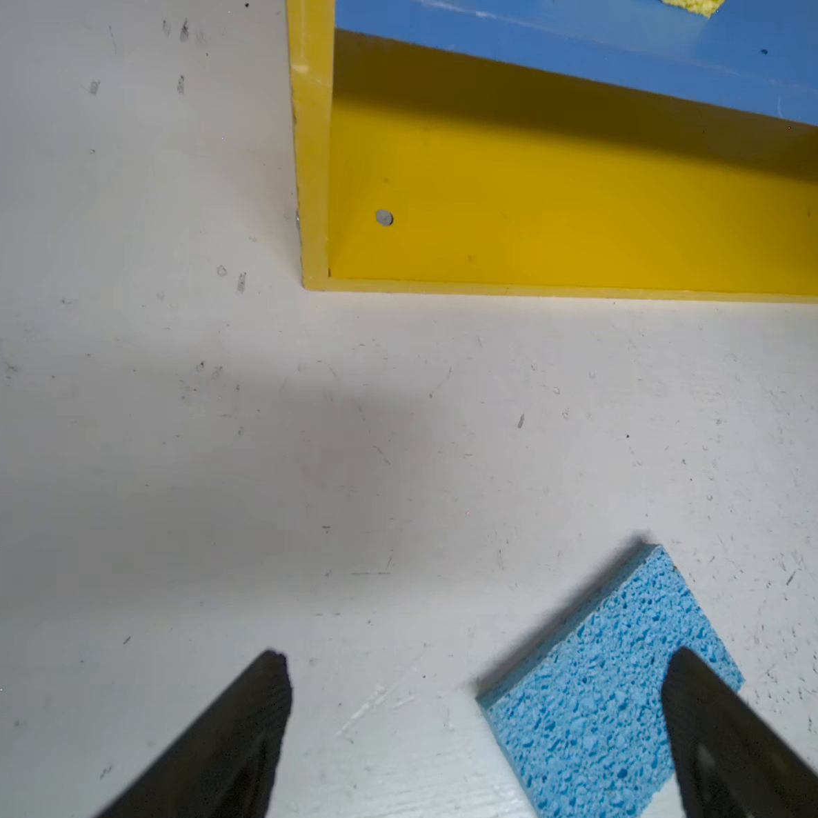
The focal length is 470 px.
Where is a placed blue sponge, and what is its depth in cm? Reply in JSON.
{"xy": [574, 714], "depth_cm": 20.9}
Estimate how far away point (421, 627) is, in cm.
21.3
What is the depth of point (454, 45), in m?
0.135
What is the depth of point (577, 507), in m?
0.253
